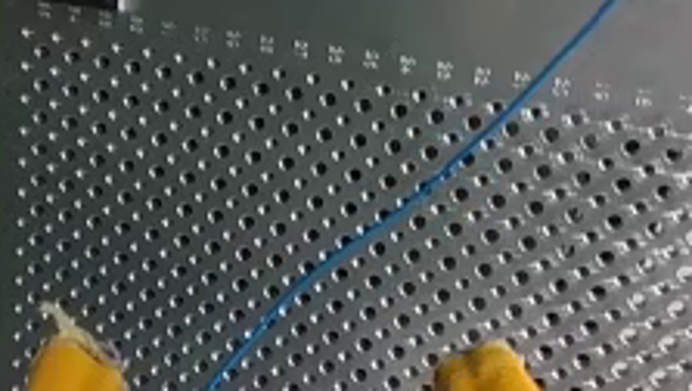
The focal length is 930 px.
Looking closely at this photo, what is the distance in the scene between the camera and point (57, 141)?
1.864 ft

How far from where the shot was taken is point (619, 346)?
20.45 inches

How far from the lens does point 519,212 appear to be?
0.515 m

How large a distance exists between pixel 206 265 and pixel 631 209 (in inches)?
9.59

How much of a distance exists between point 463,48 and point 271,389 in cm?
23.6

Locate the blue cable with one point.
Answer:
(414, 200)

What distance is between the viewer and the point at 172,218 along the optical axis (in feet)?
1.844

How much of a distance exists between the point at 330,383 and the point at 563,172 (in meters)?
0.185

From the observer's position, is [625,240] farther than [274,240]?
No

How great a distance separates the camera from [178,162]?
553 mm

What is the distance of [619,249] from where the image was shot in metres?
0.508

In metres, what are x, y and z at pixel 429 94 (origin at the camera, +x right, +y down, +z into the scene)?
(0.045, -0.054, 0.512)

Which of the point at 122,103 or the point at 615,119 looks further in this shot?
the point at 122,103

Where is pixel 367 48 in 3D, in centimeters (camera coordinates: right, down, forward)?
(1.1, -8.0, 51.3)

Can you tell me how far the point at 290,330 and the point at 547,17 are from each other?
23.0 cm

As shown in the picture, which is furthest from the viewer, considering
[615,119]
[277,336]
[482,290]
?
[277,336]

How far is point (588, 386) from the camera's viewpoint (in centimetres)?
52.8

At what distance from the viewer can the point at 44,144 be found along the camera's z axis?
57.0 centimetres
